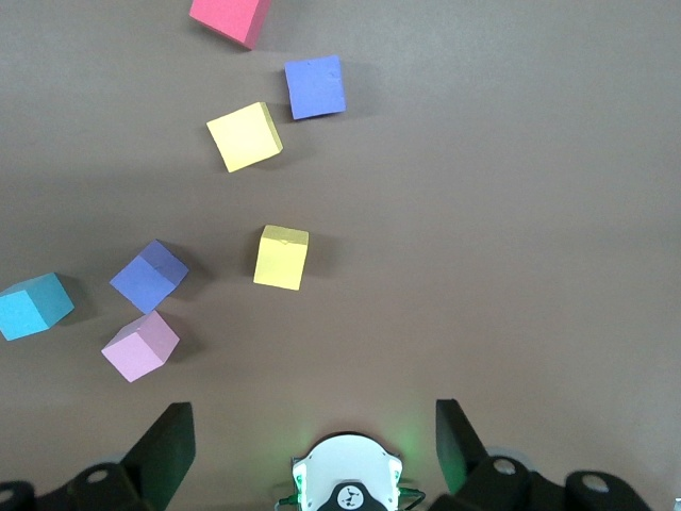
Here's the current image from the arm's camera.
(1) How far off is the point at (409, 168) from whoever took this picture (cm)? Answer in a sentence.
Solution: Looking through the camera, the point at (409, 168) is about 54.1 centimetres away.
(2) Which has the larger depth value, the point at (61, 307) or the point at (470, 477)? Answer in a sentence.
Solution: Of the point at (61, 307) and the point at (470, 477), the camera is farther from the point at (61, 307).
(3) camera to the point at (316, 330) longer than camera to the point at (231, 61)?
Solution: yes
(4) Estimate the camera's range to the point at (367, 462). (in cm) Answer in a sentence.
Solution: Along the camera's viewing axis, the point at (367, 462) is 66.0 centimetres out.
